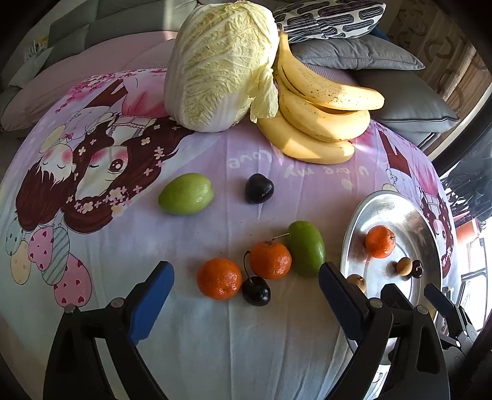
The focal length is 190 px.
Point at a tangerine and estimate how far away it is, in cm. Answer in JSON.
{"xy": [219, 278], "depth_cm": 13.9}
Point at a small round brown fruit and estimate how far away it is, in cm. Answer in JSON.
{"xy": [402, 264], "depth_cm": 17.8}
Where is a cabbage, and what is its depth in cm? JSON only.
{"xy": [224, 50], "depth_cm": 11.1}
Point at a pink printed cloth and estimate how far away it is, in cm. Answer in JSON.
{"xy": [86, 230], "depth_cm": 15.4}
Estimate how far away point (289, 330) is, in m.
0.15
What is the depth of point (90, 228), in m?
0.16
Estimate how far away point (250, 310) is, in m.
0.15
